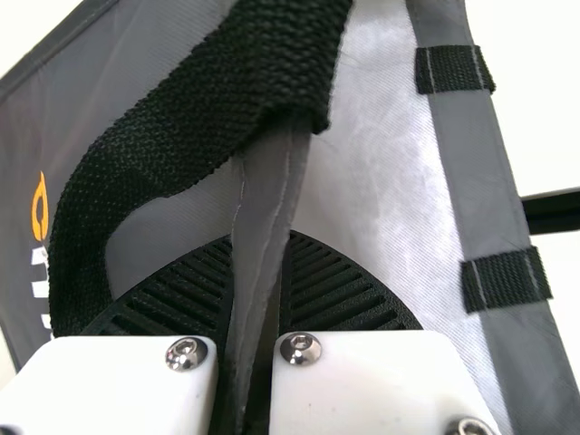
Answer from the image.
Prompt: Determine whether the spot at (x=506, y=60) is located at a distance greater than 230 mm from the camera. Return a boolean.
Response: true

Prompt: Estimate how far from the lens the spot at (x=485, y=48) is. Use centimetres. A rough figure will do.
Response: ~38 cm

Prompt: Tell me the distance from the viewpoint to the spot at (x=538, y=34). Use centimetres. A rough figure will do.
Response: ~34 cm

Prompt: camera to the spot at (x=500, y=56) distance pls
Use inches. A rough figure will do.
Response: ~14 in

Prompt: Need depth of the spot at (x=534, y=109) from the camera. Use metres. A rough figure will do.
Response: ~0.35 m

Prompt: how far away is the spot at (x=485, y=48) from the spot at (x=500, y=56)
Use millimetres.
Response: ~19 mm

